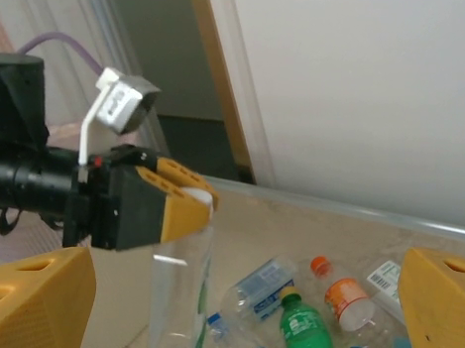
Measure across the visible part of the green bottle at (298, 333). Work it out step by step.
Actual span ≈ 5.6 cm
Edge pixels: (285, 340), (322, 322)
Span in pixels = √((322 − 285)² + (340 − 322)²) = 41 px
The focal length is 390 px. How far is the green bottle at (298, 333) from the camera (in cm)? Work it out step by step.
Depth = focal length × actual span ÷ span in pixels = 390 × 5.6 ÷ 41 = 53.3 cm
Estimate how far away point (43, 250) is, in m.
0.497
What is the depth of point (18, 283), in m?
0.072
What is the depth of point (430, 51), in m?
0.632
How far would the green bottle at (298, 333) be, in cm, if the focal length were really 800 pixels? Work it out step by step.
Depth = focal length × actual span ÷ span in pixels = 800 × 5.6 ÷ 41 = 109.3 cm
